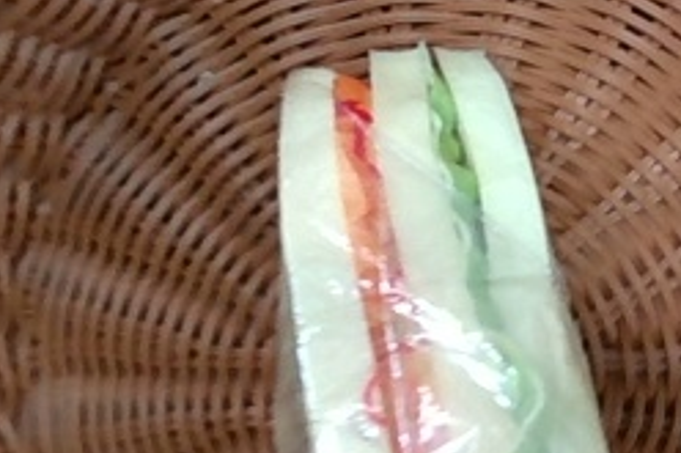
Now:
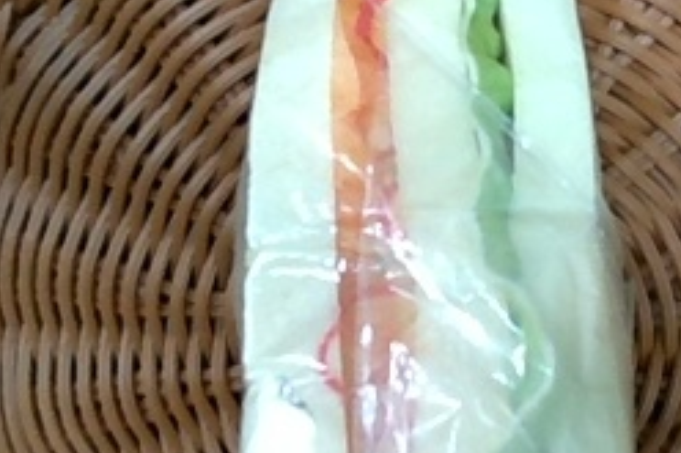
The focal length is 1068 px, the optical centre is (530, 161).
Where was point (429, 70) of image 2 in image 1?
[415, 177]
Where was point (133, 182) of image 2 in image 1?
[167, 259]
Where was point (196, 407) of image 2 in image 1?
[218, 440]
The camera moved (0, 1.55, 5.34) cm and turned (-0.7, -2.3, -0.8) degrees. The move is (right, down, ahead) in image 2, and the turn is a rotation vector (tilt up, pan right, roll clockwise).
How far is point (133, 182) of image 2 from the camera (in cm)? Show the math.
Same point in image 1: (167, 259)
Lens distortion: small
Corrected for the turn = (167, 259) rotated by (0.7, 2.3, 0.8) degrees = (213, 240)
Shift in x = 213 − 133 = 80 px
Pixels from centre = 213 − 530 = -317 px
Depth = (focal length × move right − pixels from centre × move ahead) ÷ shift = (1068 × 0 − (-317) × 5.34) ÷ 80 = (0 − (-1692.78)) ÷ 80 = 1692.78 ÷ 80 = 21.2 cm
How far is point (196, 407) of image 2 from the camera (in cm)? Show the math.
Same point in image 1: (218, 440)
Lens distortion: small
Corrected for the turn = (218, 440) rotated by (0.7, 2.3, 0.8) degrees = (261, 419)
Shift in x = 261 − 196 = 65 px
Pixels from centre = 261 − 530 = -269 px
Depth = (focal length × move right − pixels from centre × move ahead) ÷ shift = (1068 × 0 − (-269) × 5.34) ÷ 65 = (0 − (-1436.46)) ÷ 65 = 1436.46 ÷ 65 = 22.1 cm
